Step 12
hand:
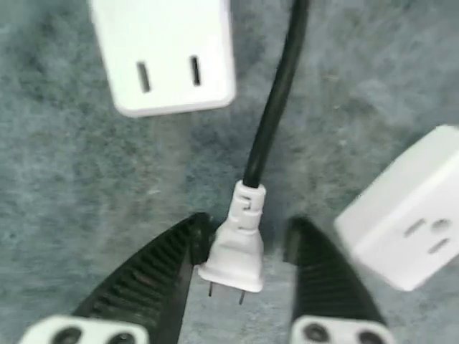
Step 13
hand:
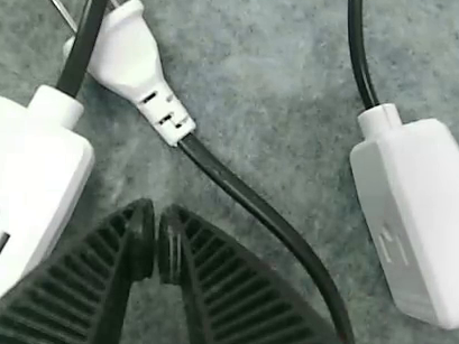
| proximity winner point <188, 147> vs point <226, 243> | point <226, 243> |
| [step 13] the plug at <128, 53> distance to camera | 129 mm |
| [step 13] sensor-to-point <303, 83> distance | 154 mm |
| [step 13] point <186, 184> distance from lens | 141 mm |
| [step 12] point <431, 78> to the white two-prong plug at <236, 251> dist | 84 mm |
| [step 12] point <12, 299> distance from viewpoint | 141 mm |
